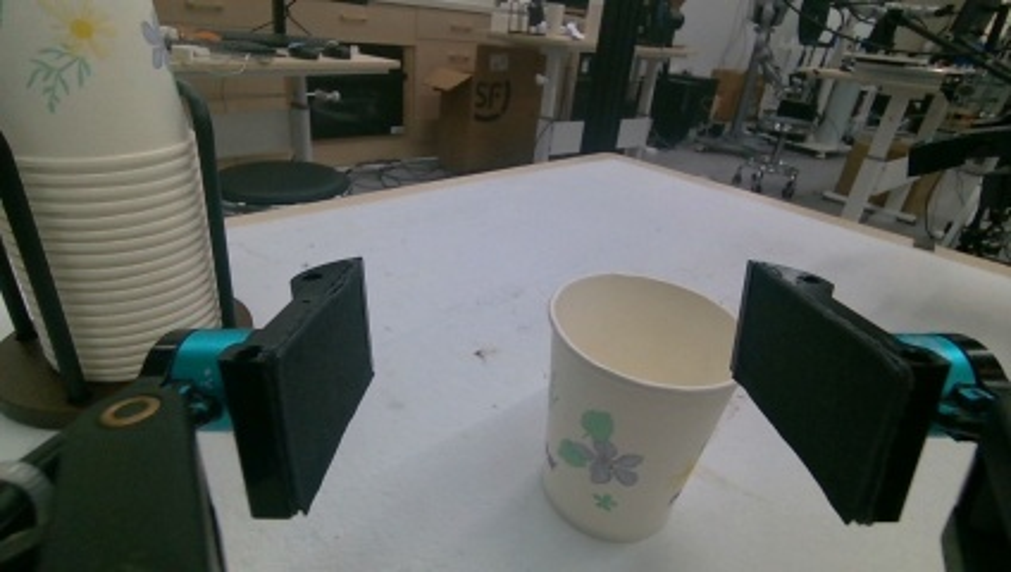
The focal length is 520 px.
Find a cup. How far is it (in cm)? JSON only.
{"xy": [644, 387], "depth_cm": 15.0}
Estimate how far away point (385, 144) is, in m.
2.853
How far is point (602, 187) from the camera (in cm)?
61.7
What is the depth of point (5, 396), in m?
0.216
